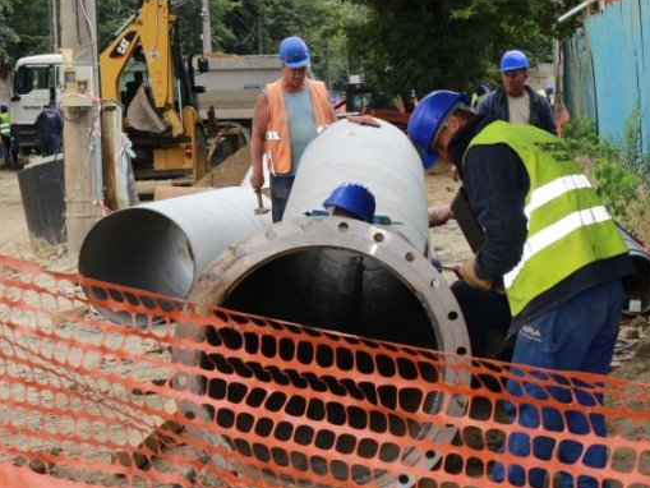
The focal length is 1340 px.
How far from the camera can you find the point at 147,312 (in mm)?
4174

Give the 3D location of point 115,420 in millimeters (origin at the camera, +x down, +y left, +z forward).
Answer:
(596, 704, 4584)

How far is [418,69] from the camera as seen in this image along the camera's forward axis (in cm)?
2472

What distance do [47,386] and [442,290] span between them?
5.22 feet

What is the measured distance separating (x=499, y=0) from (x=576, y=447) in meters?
18.9

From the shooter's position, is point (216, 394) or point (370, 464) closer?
point (370, 464)

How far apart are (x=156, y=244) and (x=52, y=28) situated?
25.2 metres

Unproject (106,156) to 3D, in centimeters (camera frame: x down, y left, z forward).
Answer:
(-82, 203, 1258)

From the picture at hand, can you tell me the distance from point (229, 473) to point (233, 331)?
138 cm

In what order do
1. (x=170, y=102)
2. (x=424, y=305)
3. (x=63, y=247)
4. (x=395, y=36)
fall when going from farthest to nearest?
(x=395, y=36) → (x=170, y=102) → (x=63, y=247) → (x=424, y=305)

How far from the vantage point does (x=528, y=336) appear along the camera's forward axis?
5095 millimetres

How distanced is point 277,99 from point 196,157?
12.9m

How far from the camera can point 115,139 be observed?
501 inches

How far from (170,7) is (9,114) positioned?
12.4m

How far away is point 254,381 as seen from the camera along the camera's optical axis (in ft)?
12.7

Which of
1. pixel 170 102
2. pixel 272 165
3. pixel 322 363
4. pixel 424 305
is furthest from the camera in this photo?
pixel 170 102

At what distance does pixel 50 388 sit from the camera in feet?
14.0

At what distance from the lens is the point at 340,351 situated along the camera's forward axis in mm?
6486

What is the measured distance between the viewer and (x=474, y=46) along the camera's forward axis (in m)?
24.6

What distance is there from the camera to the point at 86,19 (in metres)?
12.1

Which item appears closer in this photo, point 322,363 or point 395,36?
point 322,363

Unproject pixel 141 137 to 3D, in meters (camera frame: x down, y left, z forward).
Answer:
(-1.63, 2.80, 20.63)

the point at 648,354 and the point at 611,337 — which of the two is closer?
the point at 611,337
